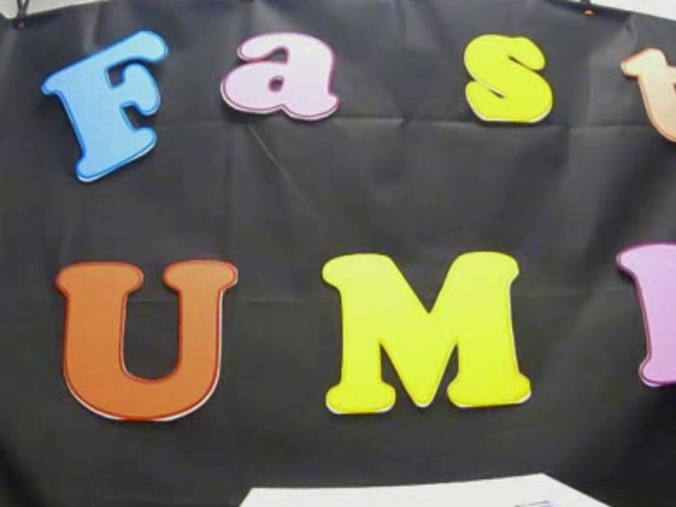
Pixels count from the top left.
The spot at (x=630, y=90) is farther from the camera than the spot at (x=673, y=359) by 8 inches.
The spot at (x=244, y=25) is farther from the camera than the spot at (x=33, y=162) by 6 inches.
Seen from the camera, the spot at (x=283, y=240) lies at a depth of 36 inches.
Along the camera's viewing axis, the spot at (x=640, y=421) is 32 inches out.
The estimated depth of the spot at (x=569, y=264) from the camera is 36 inches.
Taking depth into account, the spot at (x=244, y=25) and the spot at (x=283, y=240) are 22 inches apart.
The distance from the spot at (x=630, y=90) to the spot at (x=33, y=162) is 48 inches.
